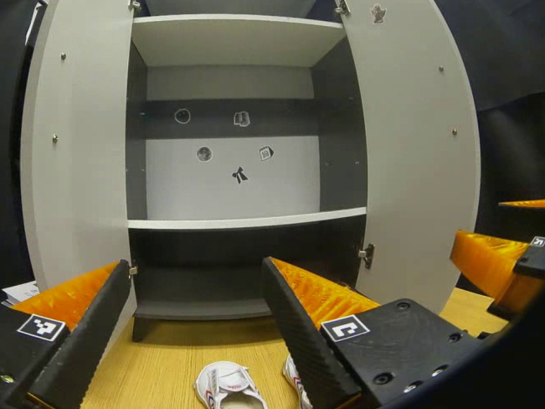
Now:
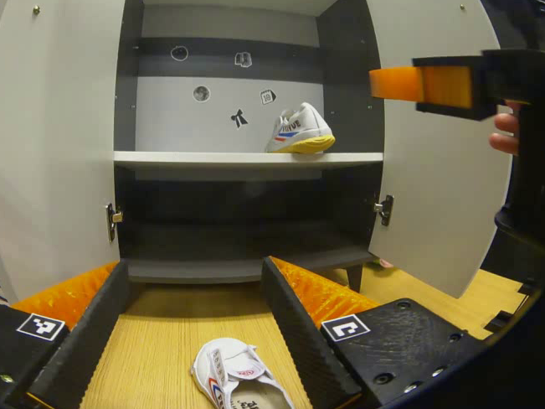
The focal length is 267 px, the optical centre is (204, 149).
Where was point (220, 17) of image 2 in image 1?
[218, 76]
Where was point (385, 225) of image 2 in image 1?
[368, 269]
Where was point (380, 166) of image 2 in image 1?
[364, 218]
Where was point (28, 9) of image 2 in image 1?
[48, 140]
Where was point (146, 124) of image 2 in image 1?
[155, 185]
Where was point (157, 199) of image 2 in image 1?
[168, 247]
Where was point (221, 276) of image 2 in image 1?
[220, 317]
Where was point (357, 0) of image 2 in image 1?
[345, 54]
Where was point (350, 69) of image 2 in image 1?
[342, 123]
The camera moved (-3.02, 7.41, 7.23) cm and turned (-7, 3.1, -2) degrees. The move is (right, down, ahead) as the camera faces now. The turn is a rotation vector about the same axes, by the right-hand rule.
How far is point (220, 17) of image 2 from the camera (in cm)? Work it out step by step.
Match in image 1: (218, 76)
Lens distortion: too large to triangulate
Depth by eye: about 61.9 cm
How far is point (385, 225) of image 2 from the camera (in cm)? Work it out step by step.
Match in image 1: (368, 269)
Lens distortion: too large to triangulate
Depth by eye: about 37.1 cm
